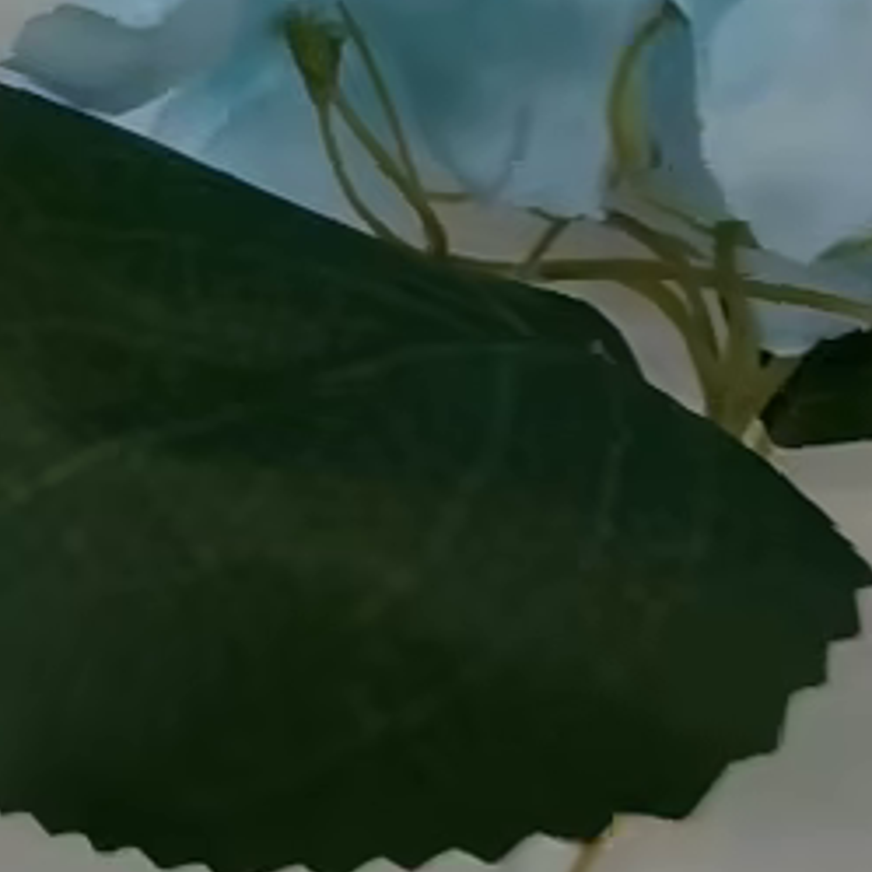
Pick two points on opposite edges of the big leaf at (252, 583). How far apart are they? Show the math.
Real span: about 5.2 cm
Opposite edges: (162, 858), (366, 240)
Span in the image = sqrt((366 - 162)^2 + (858 - 240)^2) = 651 px
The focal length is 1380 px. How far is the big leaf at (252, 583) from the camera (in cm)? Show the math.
Depth = focal length * real span / span in the image = 1380 * 5.2 / 651 = 11.0 cm
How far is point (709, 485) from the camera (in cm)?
11.2
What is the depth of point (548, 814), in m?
0.101
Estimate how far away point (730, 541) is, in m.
0.109
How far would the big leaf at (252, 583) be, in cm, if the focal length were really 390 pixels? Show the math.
Depth = focal length * real span / span in the image = 390 * 5.2 / 651 = 3.1 cm
